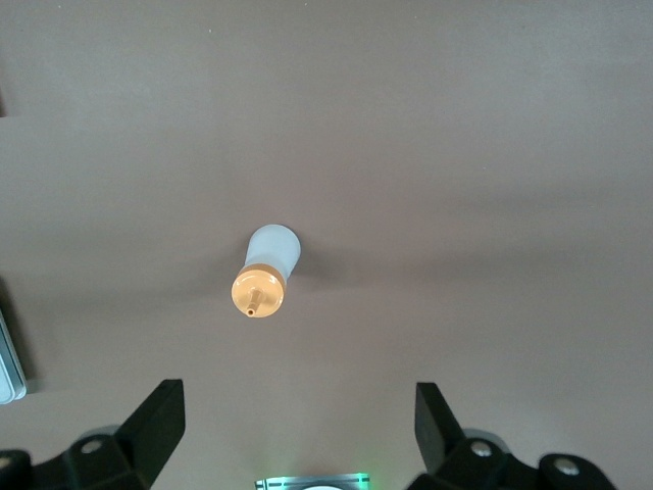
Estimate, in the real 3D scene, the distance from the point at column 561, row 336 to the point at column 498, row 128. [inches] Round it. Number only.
13
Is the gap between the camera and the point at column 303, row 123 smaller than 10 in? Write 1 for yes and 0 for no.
0
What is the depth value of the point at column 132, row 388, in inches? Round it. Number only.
24
